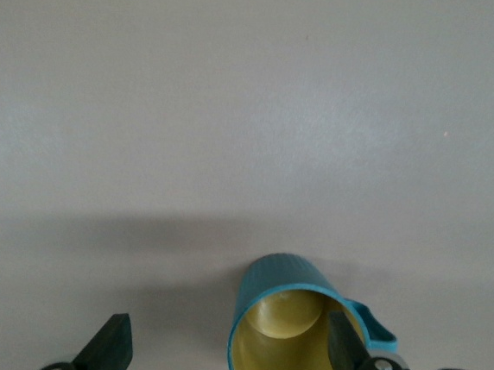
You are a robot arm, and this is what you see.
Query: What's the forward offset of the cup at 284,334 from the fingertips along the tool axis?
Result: 0.105 m
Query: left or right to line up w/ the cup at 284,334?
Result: right
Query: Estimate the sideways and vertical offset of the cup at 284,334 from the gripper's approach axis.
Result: 0.039 m right, 0.067 m down
